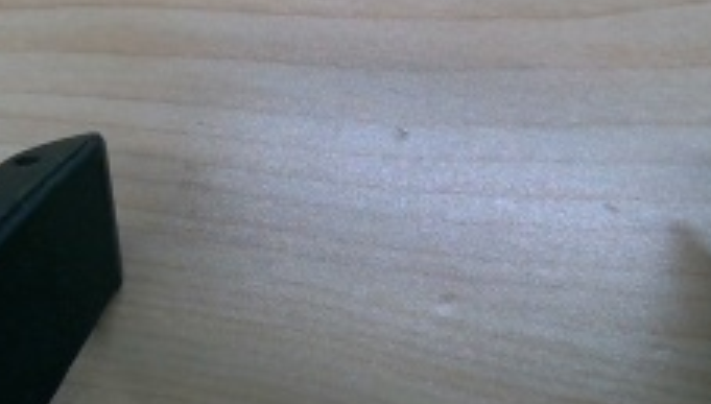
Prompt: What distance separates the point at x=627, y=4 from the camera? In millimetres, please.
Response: About 116 millimetres

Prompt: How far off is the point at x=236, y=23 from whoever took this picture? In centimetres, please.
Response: About 11.5 centimetres

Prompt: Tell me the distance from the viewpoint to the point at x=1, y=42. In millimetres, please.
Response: About 114 millimetres

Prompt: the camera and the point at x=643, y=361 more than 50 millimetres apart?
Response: Yes

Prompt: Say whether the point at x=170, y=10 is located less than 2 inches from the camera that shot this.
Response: No

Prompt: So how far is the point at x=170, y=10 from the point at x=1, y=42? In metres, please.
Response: About 0.029 metres

